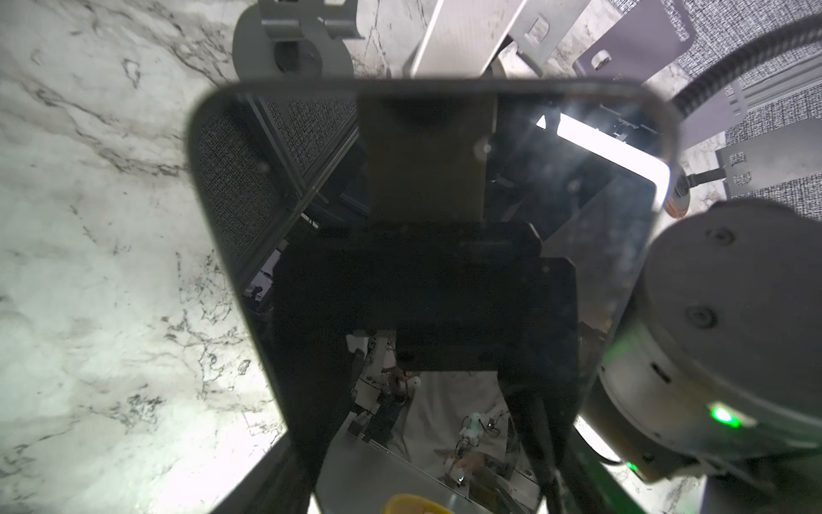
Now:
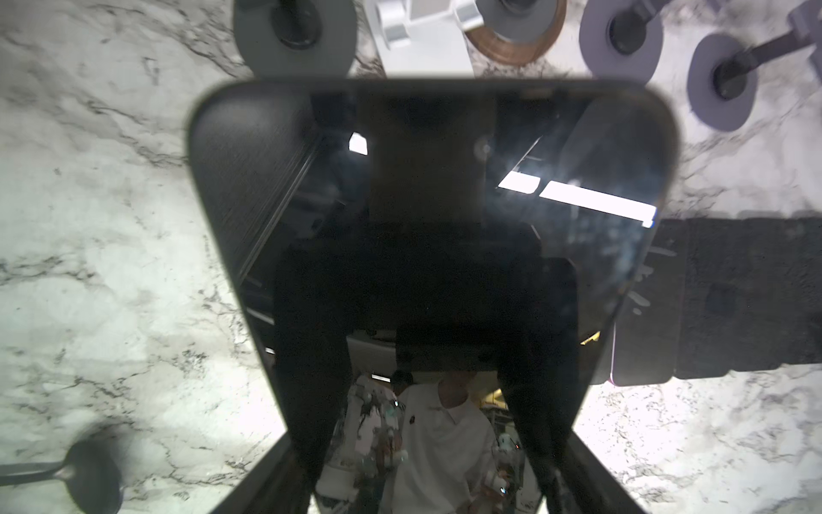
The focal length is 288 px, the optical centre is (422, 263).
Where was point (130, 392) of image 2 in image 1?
[34, 465]
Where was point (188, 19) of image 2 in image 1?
[183, 34]
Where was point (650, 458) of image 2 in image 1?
hidden
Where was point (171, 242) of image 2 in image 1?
[130, 259]
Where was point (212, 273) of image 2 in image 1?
[182, 297]
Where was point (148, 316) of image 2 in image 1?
[81, 353]
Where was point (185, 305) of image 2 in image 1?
[140, 336]
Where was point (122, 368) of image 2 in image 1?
[25, 429]
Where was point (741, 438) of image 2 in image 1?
hidden
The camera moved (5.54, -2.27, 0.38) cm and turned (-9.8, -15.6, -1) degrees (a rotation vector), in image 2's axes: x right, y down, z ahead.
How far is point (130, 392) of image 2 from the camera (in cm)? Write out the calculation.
Match in image 1: (34, 465)
Lens distortion: small, but non-square pixels can throw off triangulation
Estimated depth ≈ 19.8 cm
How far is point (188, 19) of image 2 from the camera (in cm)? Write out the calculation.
Match in image 1: (183, 34)
Lens distortion: small, but non-square pixels can throw off triangulation
Estimated depth ≈ 19.0 cm
